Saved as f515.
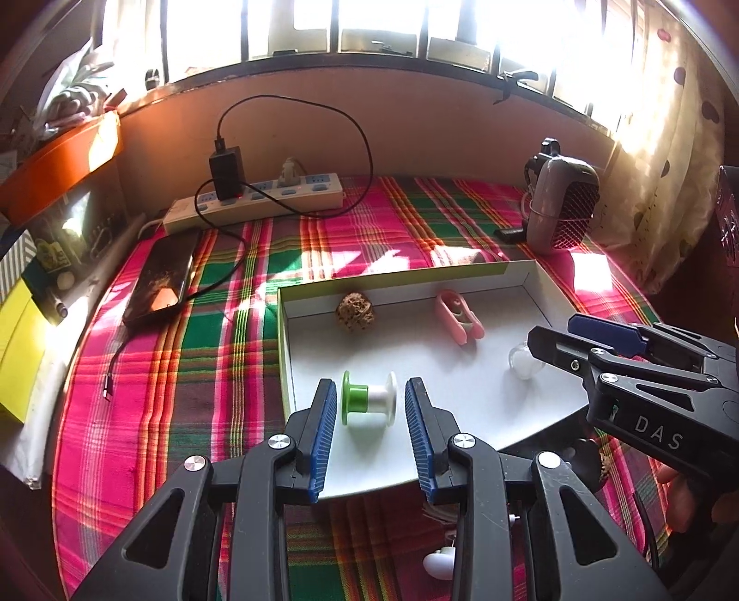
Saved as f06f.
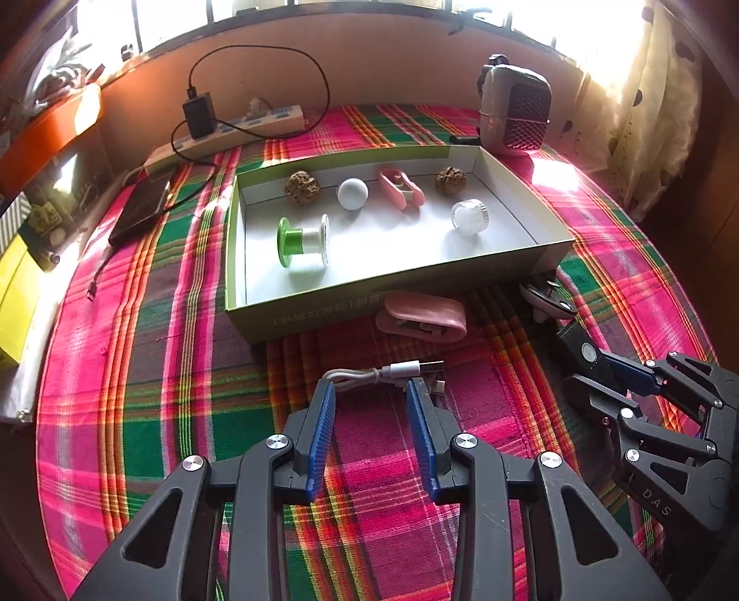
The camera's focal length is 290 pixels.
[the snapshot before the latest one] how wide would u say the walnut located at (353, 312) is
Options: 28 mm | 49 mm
28 mm
